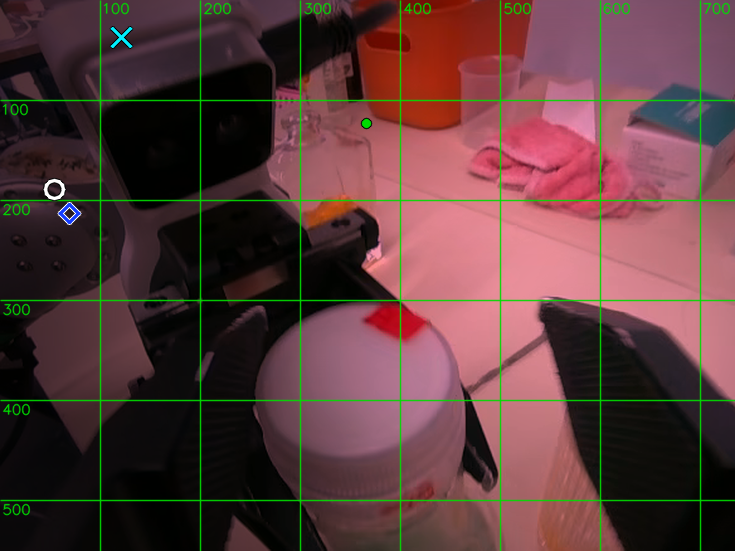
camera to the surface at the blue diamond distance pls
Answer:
About 191 mm
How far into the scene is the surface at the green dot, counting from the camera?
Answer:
About 709 mm
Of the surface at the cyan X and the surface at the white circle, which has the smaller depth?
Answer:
The surface at the cyan X
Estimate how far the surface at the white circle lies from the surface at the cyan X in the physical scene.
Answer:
About 116 mm
